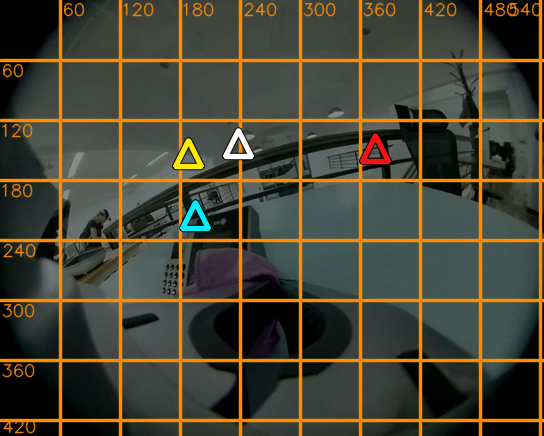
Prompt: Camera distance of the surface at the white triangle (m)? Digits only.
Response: 5.31

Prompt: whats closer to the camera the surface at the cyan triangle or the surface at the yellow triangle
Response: surface at the cyan triangle

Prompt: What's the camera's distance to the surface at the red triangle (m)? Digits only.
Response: 3.33

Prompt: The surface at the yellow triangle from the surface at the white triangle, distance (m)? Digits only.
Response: 2.80

